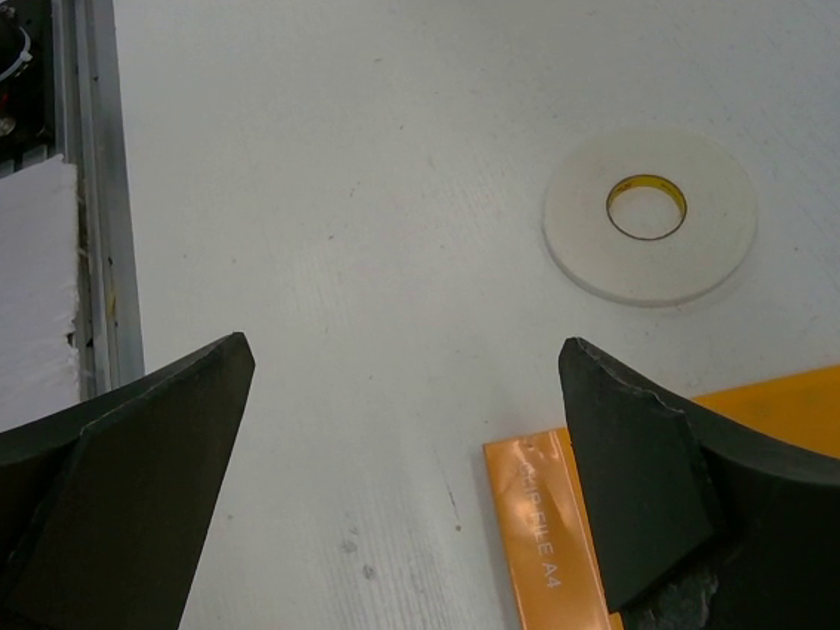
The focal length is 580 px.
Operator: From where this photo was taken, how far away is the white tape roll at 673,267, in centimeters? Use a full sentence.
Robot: From the lens, the white tape roll at 673,267 is about 29.8 cm away.
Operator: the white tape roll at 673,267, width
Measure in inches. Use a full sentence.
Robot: Width-wise, the white tape roll at 673,267 comes in at 4.3 in.
